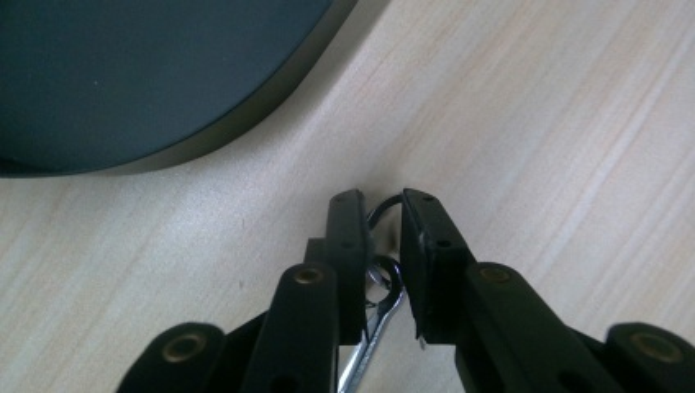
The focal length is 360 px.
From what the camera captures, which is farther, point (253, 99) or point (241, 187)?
point (241, 187)

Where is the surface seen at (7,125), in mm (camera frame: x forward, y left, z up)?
(100, 96, 20)

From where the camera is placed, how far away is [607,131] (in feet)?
0.39

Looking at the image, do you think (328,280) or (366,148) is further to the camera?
(366,148)

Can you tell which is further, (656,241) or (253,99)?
(656,241)

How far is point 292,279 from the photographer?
6.6 cm

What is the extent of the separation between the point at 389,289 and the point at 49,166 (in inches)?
4.08

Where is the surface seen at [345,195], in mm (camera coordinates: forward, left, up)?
(104, 1, 0)

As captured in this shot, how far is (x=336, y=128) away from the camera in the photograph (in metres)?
0.11

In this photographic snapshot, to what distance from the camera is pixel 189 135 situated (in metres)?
0.08

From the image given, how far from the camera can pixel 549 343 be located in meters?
0.05

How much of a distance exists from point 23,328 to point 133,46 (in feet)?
0.29

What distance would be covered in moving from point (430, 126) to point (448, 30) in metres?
0.03

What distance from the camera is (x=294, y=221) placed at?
0.11 meters

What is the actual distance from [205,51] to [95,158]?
45mm

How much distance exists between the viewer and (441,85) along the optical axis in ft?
0.37

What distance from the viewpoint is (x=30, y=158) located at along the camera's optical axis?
0.332ft

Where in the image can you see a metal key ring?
(377, 207)
